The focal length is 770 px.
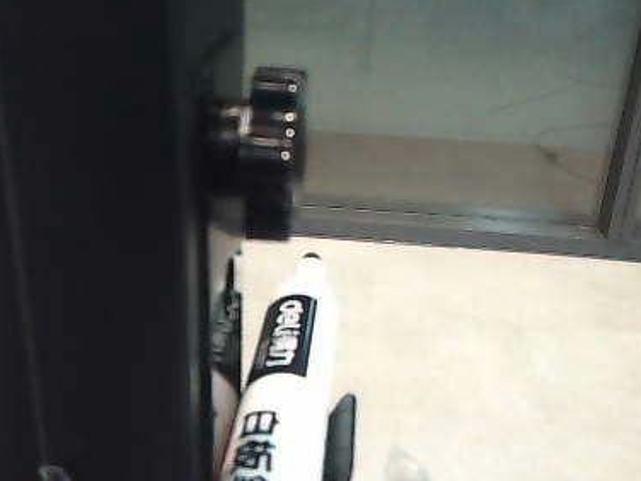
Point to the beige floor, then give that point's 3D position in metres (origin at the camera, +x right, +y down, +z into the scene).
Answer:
(517, 370), at (0.371, 0.245, 1.491)

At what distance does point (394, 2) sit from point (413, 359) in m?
0.742

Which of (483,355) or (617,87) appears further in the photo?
(617,87)

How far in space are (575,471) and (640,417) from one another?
0.209 m

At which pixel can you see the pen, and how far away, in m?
[275,439], 0.112 m

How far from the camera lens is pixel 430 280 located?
1.761 meters

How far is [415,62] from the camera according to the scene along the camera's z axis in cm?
169.1

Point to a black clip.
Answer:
(338, 456)

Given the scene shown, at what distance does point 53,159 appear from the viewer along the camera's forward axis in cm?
7.7

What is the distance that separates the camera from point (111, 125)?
7.4 centimetres

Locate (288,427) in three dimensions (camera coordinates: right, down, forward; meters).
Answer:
(-0.005, 0.027, 0.115)

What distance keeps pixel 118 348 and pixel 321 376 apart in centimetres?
4.9

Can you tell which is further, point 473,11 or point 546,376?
point 473,11

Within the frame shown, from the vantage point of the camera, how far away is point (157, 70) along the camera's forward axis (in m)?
0.071

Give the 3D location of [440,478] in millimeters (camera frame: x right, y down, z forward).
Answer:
(187, 370, 1239)

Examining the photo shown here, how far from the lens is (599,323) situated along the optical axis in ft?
5.416

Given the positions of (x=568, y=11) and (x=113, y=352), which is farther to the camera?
(x=568, y=11)

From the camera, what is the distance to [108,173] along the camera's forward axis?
0.078 m

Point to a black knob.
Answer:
(251,140)

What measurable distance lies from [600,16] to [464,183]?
468 mm

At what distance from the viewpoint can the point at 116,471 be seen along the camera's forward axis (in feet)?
0.321
